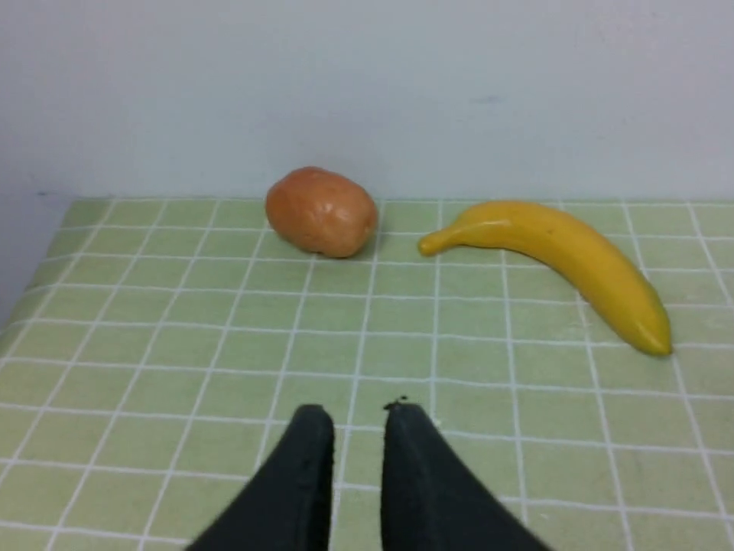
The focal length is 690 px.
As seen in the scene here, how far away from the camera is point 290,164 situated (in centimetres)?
55.1

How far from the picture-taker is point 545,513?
0.336 metres

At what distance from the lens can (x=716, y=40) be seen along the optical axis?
469 mm

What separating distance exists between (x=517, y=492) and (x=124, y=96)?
1.291ft

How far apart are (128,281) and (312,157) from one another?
0.170m

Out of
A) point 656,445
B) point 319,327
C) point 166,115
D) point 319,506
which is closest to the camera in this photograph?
point 319,506

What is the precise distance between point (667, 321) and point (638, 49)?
190mm

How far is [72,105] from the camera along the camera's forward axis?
525mm

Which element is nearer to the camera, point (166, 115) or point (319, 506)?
point (319, 506)

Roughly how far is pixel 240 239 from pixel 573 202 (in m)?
0.263

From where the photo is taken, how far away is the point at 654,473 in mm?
352

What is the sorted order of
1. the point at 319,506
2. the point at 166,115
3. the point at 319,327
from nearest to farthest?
the point at 319,506 → the point at 319,327 → the point at 166,115

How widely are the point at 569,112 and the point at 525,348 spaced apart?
0.622ft

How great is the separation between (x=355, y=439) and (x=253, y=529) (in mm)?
305

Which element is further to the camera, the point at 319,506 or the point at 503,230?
the point at 503,230

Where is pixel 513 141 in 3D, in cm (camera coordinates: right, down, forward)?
(11.0, -10.1, 52.7)

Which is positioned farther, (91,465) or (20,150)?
(20,150)

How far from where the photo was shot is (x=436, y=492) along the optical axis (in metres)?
0.086

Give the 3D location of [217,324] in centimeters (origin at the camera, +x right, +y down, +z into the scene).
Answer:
(-9.9, 3.3, 45.3)

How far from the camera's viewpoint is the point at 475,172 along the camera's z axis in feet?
1.796

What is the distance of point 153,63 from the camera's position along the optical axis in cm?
49.8

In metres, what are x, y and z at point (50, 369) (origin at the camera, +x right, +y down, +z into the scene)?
(-0.198, 0.059, 0.427)

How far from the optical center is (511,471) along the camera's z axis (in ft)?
1.168
